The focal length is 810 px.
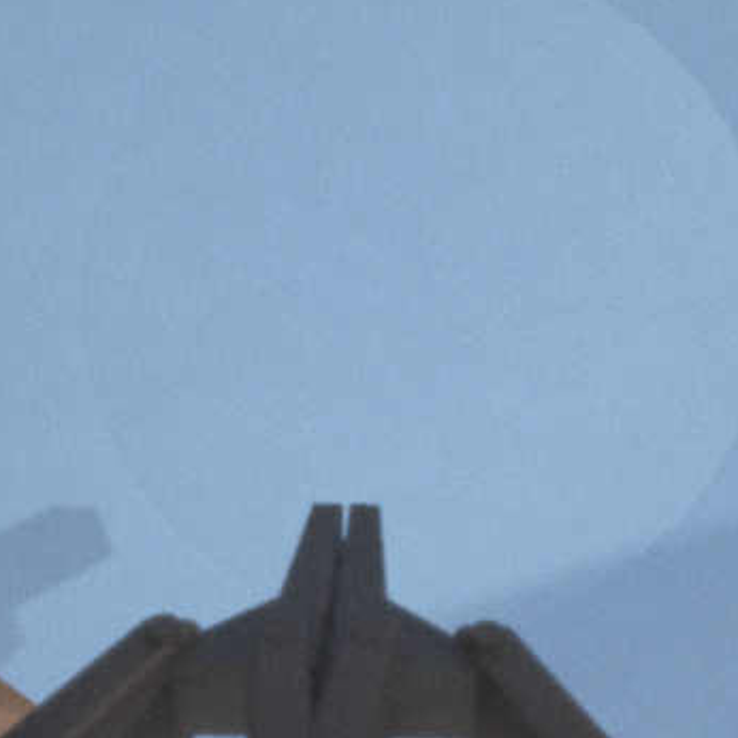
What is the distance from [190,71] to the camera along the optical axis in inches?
6.40

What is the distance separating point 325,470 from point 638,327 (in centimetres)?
7.7

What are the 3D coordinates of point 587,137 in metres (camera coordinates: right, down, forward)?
(0.043, -0.045, 0.164)

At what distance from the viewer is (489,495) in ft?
0.62

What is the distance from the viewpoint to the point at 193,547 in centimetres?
19.5

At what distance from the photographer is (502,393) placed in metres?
0.18

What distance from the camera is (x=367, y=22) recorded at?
0.16m

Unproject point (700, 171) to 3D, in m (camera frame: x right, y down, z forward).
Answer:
(0.067, -0.039, 0.165)

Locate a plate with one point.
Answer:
[414,254]

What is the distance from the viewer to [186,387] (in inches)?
7.18

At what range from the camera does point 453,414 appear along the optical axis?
0.18 metres

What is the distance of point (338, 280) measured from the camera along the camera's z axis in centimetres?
17.4
